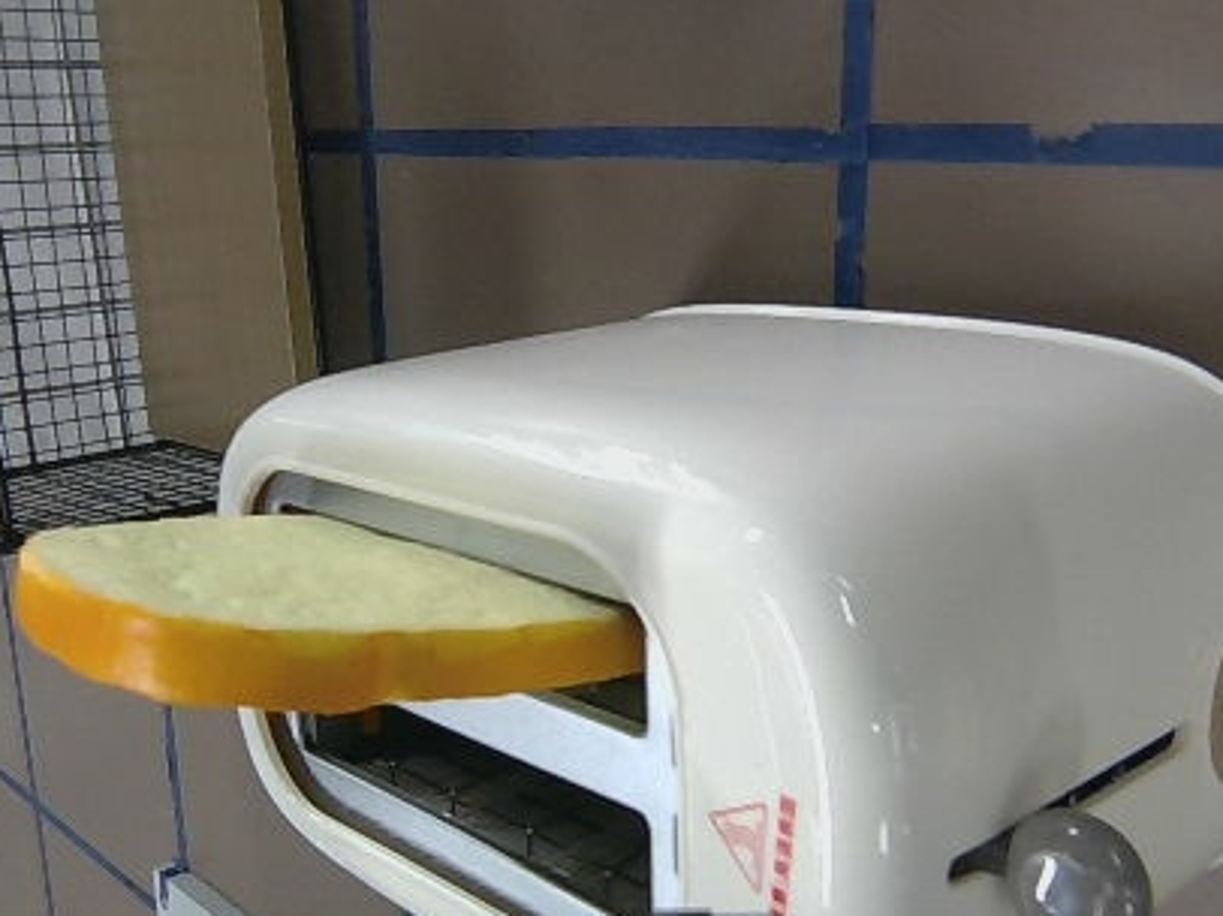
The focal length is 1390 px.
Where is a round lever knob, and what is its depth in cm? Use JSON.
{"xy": [1076, 875], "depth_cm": 21.9}
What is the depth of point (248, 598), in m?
0.243
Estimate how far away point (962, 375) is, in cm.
31.0
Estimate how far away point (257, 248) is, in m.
0.608
